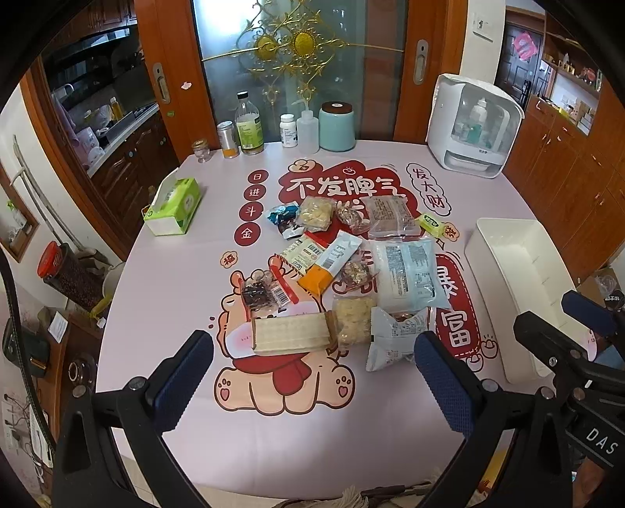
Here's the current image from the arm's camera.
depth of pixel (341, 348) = 333 mm
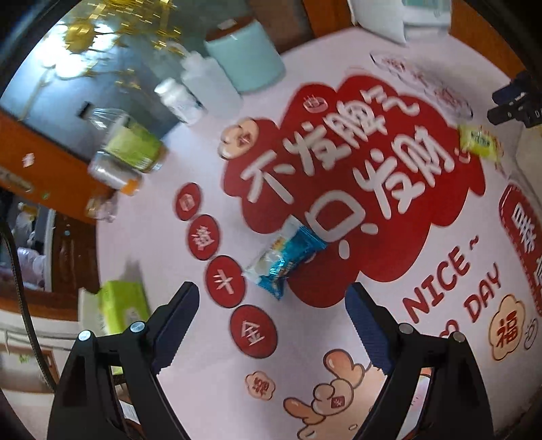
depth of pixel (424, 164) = 184 mm
